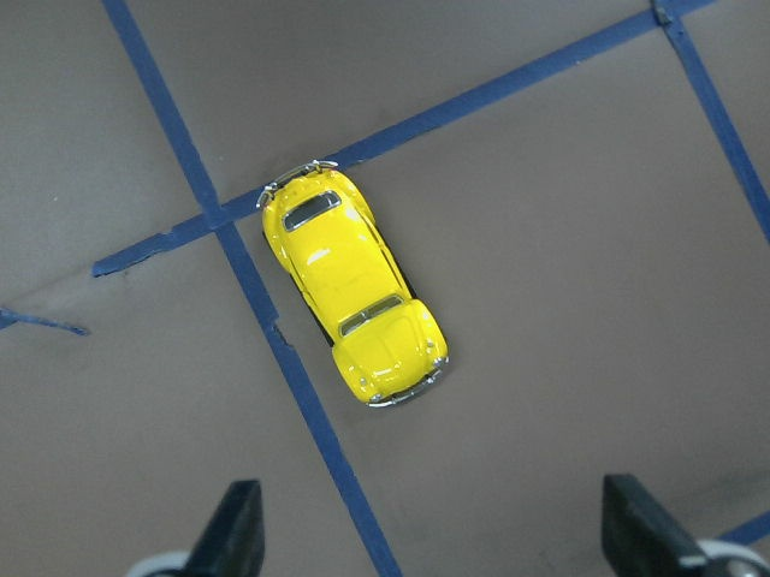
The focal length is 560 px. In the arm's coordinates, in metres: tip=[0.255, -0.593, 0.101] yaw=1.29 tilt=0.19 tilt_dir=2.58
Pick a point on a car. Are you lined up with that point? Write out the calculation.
Car: pixel (386, 339)
Spot straight below the gripper: (402, 427)
Error right in the image ≈ -0.008 m
Error up in the image ≈ 0.042 m
Image right, in the arm's axes = (cos(yaw), sin(yaw)) = (cos(1.29), sin(1.29)) = (0.277, 0.961)
Image up, in the arm's axes = (-sin(yaw), cos(yaw)) = (-0.961, 0.277)
Move = error right · image right + error up · image up = -0.008 · (0.277, 0.961) + 0.042 · (-0.961, 0.277) = (-0.043, 0.004) m
New position = tip + move = (0.255, -0.593) + (-0.043, 0.004) = (0.212, -0.589) m
Distance to move = √((-0.043)² + 0.004²) = 0.043 m
Lined up (within 0.02 m)? 0.043 ≥ 0.02, so no
